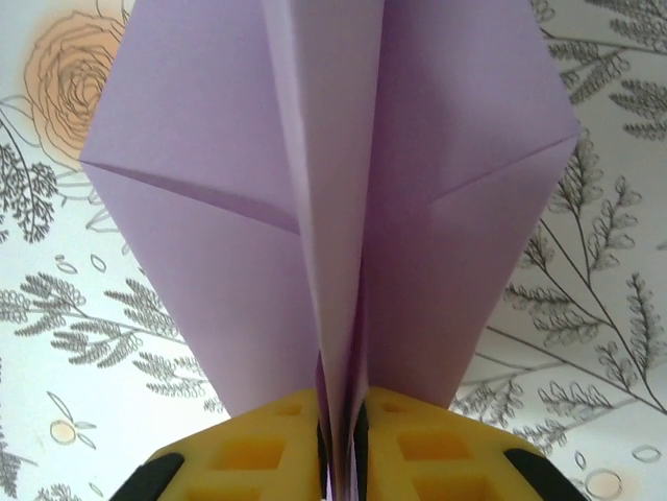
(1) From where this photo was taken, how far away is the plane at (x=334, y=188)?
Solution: 0.063 meters from the camera.
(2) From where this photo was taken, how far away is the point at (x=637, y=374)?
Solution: 0.103 meters from the camera.
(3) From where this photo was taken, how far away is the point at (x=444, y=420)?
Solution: 0.072 meters from the camera.
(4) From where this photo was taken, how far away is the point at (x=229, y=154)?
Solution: 0.075 meters from the camera.
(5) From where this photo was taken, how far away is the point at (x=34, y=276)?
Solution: 0.119 meters from the camera.
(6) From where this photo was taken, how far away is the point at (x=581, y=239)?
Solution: 0.099 meters from the camera.
